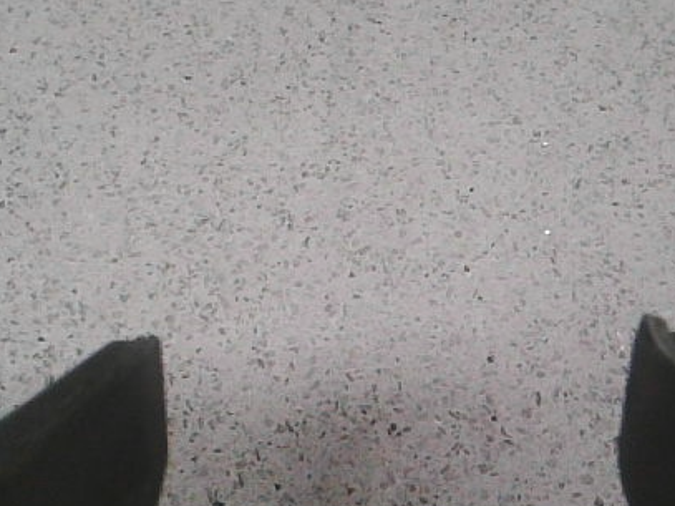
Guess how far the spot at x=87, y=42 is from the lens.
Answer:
12.5 inches
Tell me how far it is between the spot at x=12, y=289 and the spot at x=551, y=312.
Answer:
7.1 inches
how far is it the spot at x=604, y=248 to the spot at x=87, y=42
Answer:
8.3 inches
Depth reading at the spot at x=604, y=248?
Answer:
11.6 inches
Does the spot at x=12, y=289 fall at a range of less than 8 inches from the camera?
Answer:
No
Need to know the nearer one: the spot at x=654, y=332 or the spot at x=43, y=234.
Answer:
The spot at x=654, y=332
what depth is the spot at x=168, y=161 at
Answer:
11.7 inches
